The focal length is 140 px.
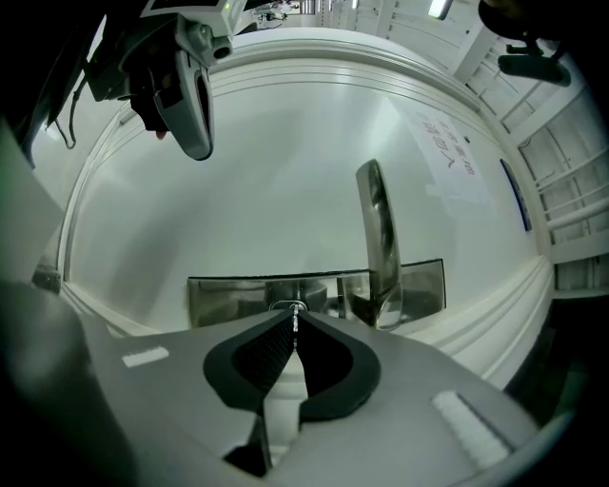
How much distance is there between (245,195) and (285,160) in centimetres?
7.5

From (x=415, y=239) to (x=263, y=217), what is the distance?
201 millimetres

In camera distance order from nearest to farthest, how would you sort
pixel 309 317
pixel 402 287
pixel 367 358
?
pixel 367 358, pixel 309 317, pixel 402 287

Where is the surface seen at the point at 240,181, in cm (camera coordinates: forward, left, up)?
(18.1, 8.8, 8.2)

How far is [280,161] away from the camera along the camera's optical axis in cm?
18.7

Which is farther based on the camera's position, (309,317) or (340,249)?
(340,249)

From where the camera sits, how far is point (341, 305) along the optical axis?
13.8cm

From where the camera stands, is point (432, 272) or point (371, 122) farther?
point (371, 122)

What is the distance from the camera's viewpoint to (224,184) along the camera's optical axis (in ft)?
0.592

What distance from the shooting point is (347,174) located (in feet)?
0.597

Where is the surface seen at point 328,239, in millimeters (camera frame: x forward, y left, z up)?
(165, -29, 1)

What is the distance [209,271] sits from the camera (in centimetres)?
15.6

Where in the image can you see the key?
(295, 311)

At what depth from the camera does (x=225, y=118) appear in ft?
0.701

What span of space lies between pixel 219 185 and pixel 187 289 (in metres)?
0.149

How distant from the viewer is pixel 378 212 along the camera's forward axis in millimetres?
101

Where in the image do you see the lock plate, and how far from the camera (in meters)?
[229,298], 0.144 meters

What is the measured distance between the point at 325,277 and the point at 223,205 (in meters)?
0.159

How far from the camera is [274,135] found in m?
0.198
